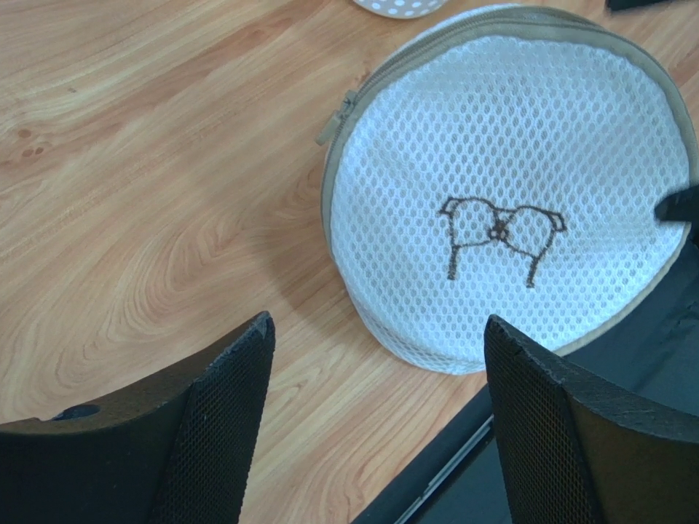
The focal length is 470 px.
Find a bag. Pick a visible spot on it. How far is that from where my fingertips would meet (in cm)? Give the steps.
Where the fingertips would meet: pixel (377, 326), depth ≈ 14.9 cm
Bag: pixel (504, 185), depth ≈ 20.7 cm
Forward = object depth - fingertip depth = 20.7 - 14.9 = 5.8 cm
Right of the fingertips ≈ 5.5 cm
Down from the fingertips ≈ -5.5 cm
Straight-line distance = √(forward² + right² + down²) = √(5.8² + 5.5² + (-5.5)²) = 9.7 cm
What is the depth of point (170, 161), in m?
0.268
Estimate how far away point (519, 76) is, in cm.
18.9
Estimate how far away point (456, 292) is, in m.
0.226
